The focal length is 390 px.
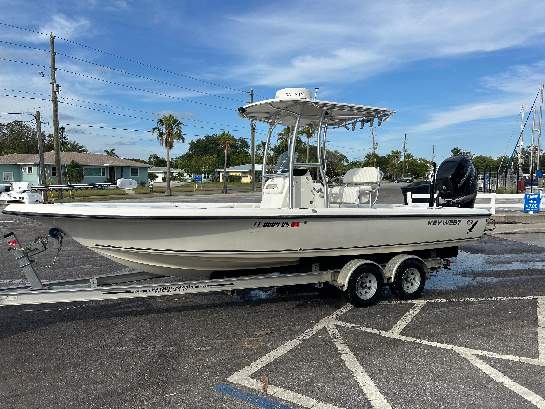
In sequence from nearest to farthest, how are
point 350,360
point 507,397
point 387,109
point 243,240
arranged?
point 507,397
point 350,360
point 243,240
point 387,109

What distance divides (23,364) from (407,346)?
356 cm

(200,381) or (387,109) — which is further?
(387,109)

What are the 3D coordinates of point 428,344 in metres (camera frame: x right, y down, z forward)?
(1.55, 1.39, 3.88)

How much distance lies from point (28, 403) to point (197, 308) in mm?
2328

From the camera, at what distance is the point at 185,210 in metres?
4.08

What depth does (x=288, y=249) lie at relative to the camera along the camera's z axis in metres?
4.57

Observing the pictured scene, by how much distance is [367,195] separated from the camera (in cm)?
548

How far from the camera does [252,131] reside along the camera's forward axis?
4362cm

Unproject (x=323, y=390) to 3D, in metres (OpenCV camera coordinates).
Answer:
(0.39, 1.44, 3.02)

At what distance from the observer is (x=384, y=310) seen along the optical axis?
4.92 meters

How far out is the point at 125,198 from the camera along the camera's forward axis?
1150 inches

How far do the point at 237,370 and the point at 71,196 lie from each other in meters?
5.54

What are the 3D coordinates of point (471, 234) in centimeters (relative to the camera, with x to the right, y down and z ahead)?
(302, 46, 591)

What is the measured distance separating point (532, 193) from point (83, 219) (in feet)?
54.2

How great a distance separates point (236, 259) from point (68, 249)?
629 centimetres

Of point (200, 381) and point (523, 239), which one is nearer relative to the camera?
point (200, 381)

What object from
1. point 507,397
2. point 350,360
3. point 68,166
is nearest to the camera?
point 507,397

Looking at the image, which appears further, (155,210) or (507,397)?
(155,210)

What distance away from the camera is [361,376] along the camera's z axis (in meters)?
3.24

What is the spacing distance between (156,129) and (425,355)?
127 feet

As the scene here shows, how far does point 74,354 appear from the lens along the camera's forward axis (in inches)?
144

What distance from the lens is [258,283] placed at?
15.1 feet
